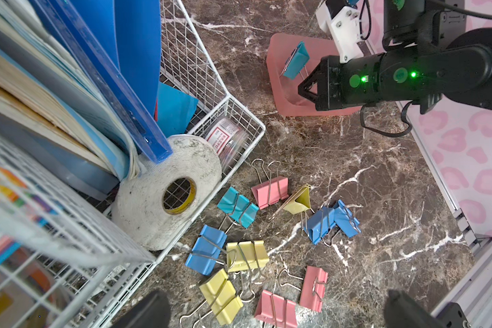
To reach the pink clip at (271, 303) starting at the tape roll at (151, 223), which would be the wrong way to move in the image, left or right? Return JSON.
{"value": "left"}
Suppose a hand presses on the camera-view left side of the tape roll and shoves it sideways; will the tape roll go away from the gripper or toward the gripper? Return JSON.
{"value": "toward the gripper"}
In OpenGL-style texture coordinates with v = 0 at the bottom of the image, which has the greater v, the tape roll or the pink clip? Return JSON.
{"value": "the tape roll"}
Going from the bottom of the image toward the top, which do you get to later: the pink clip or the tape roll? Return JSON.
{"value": "the tape roll"}
